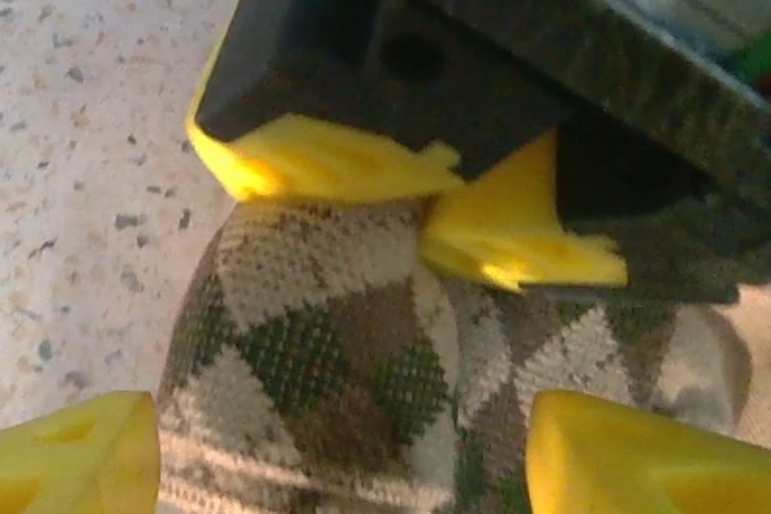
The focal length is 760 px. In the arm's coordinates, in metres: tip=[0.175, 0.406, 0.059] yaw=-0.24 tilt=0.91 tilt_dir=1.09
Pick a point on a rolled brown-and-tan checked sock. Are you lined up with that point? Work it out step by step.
Rolled brown-and-tan checked sock: at (333, 395)
Spot straight below the gripper: (334, 433)
Offset right in the picture ~ 0.000 m
Offset up in the picture ~ 0.005 m
Picture right, in the arm's axes = (cos(yaw), sin(yaw)) = (cos(-0.24), sin(-0.24)) = (0.971, -0.238)
Picture up, in the arm's axes = (-sin(yaw), cos(yaw)) = (0.238, 0.971)
Move = offset right * picture right + offset up * picture up = 0.000 * (0.971, -0.238) + 0.005 * (0.238, 0.971) = (0.001, 0.005) m
Target = tip + move = (0.175, 0.406) + (0.001, 0.005) = (0.176, 0.411) m
Length of the move = sqrt(0.001**2 + 0.005**2) = 0.005 m
Lined up (within 0.02 m)? 0.005 < 0.02, so yes
